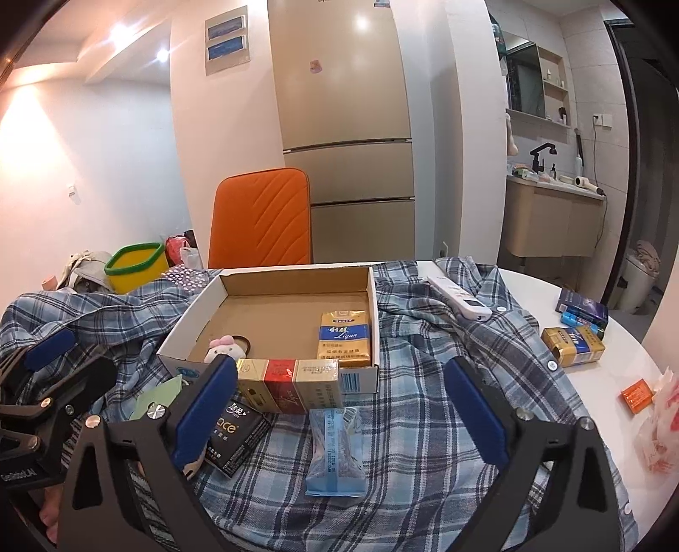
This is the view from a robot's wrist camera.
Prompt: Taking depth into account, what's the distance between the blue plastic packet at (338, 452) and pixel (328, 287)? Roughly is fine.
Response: 257 mm.

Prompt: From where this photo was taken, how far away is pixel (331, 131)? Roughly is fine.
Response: 899 mm.

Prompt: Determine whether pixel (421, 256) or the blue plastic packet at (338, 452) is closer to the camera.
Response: The blue plastic packet at (338, 452).

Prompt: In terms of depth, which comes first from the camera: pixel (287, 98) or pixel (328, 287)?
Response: Pixel (328, 287).

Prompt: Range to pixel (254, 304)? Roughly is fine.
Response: 378 mm.

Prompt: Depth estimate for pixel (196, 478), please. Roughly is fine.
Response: 148 mm.

